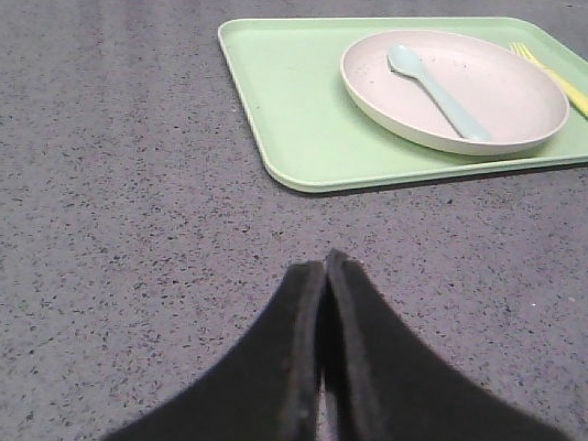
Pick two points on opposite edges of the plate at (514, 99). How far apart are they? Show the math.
Physical span ~ 19.2 cm
Edge pixels: (340, 64), (566, 121)
Apparent span = sqrt((566 - 340)**2 + (121 - 64)**2) = 233 px
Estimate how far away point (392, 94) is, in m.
0.49
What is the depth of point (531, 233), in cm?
37.2
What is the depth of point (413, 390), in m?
0.07
